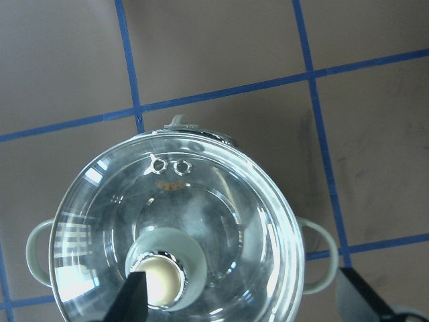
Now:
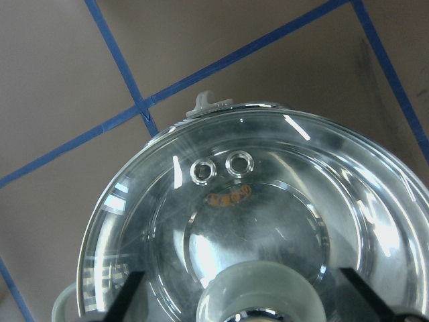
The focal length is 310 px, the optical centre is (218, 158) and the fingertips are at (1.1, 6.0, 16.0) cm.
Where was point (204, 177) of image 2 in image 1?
[158, 169]
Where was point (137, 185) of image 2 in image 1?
[115, 163]
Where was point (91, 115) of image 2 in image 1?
[97, 106]
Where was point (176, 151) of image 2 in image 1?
[147, 148]
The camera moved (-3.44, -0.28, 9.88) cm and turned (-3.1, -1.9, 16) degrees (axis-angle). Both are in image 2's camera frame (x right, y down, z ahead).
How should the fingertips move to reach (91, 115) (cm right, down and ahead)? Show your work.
Same point in image 1: (97, 106)
Lens distortion: small
With the camera's turn undone = (97, 106) rotated by (3.1, 1.9, -16) degrees = (96, 124)
Shift in y = 124 - 115 = 9 px, too small to triangulate
Depth by eye ≈ 34.2 cm
Right of the camera = (x - centre x) × depth / focal length = (91 - 218) × 34.2 / 310 = -14.0 cm
Down from the camera = (y - centre y) × depth / focal length = (115 - 158) × 34.2 / 310 = -4.7 cm
From the fingertips = (right, down, depth) - fingertips = (-14.0, -4.7, 34.2) - (1.1, 6.0, 16.0) = (-15.1, -10.7, 18.2) cm
Would closing now pinch that exact spot? no
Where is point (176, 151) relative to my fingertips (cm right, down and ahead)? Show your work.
Same point in image 1: (147, 148)
Lens distortion: small
With the camera's turn undone = (147, 148) rotated by (3.1, 1.9, -16) degrees = (155, 150)
Shift in x = 155 - 176 = -21 px
Pixels from centre = 155 - 218 = -63 px
Depth = (focal length × move right - pixels from centre × move ahead) / shift = (310 × (-3.44) - (-63) × 9.88) / (-21) = (-1066.4 - (-622.44)) / (-21) = -443.96 / (-21) = 21.1 cm
Right of the camera = (x - centre x) × depth / focal length = (176 - 218) × 21.1 / 310 = -2.9 cm
Down from the camera = (y - centre y) × depth / focal length = (151 - 158) × 21.1 / 310 = -0.5 cm
From the fingertips = (right, down, depth) - fingertips = (-2.9, -0.5, 21.1) - (1.1, 6.0, 16.0) = (-4.0, -6.5, 5.1) cm
Would closing now pinch that exact spot? no
